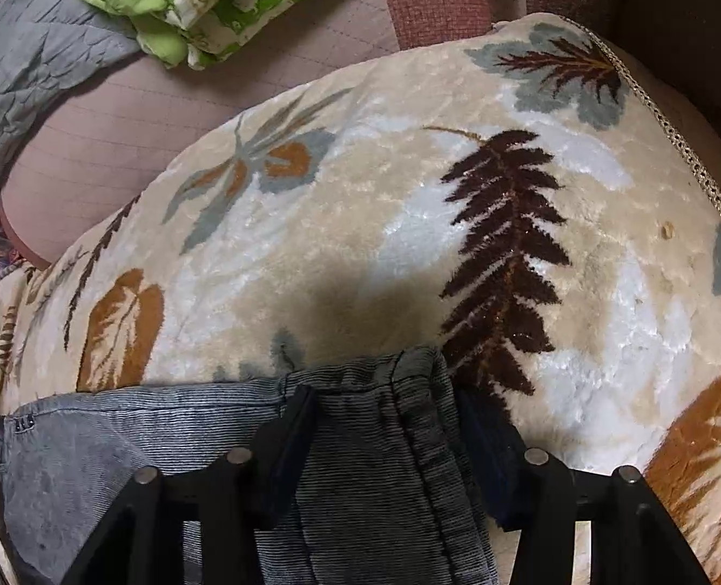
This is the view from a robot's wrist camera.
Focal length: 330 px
Need the farther of point 416,398 and point 184,284 from the camera.
Answer:
point 184,284
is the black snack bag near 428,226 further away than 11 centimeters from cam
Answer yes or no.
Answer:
not found
Give a pixel on any blanket, and its distance along the optical axis in cm.
Answer:
356,205, 17 centimeters
What's the camera's distance to the pants near 124,443? Measure in cm. A rough figure will do. Digits only.
Answer:
15
dist point 514,337 to point 647,386? Measure in cm. A rough figure will do. Digits only.
Answer:
6
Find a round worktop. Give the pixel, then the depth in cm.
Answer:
not in this picture
